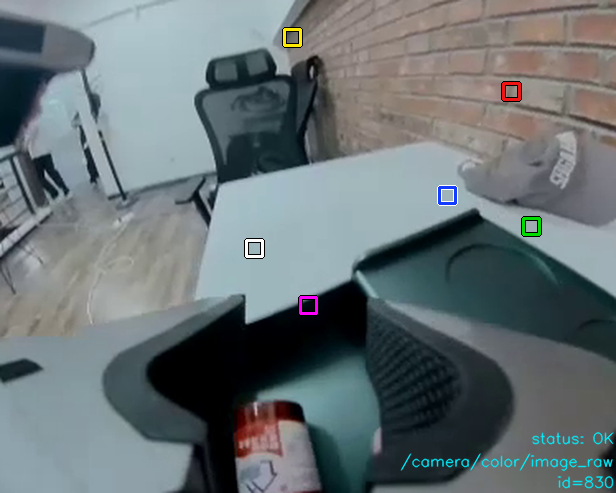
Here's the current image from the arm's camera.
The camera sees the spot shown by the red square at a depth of 341mm.
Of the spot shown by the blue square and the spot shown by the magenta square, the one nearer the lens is the spot shown by the magenta square.
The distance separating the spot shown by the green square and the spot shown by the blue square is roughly 148mm.
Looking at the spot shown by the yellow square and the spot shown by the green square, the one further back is the spot shown by the yellow square.
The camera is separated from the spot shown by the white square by 367mm.
